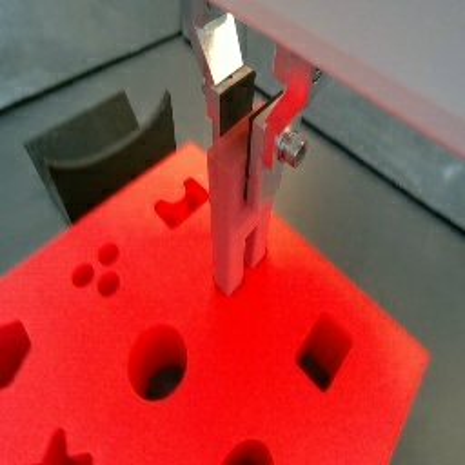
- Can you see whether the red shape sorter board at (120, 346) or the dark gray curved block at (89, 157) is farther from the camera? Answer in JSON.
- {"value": "dark gray curved block"}
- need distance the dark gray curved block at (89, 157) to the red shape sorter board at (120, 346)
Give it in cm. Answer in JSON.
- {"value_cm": 14.0}
